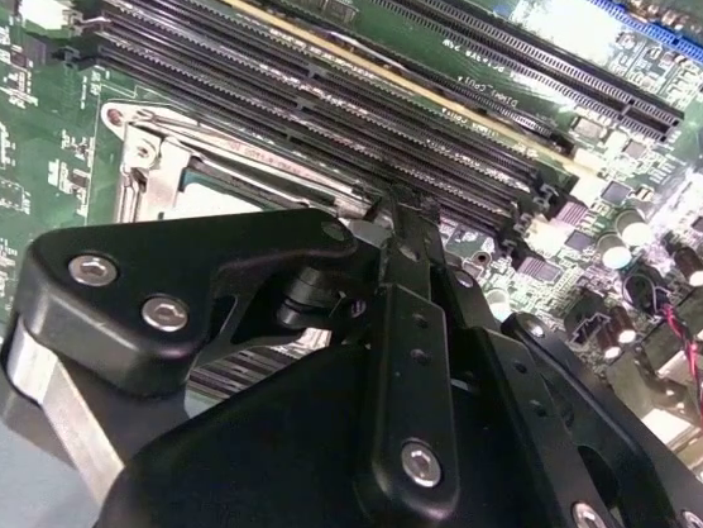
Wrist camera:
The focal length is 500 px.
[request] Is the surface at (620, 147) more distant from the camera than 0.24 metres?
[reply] Nope
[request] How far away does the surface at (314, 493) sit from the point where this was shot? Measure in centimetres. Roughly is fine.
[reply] 6 centimetres
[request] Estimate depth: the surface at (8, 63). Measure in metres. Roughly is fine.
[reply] 0.15 metres
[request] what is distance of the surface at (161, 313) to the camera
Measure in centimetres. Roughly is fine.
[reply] 7 centimetres
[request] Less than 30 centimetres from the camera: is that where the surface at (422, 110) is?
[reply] Yep
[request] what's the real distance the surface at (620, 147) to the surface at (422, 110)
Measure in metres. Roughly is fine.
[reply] 0.06 metres
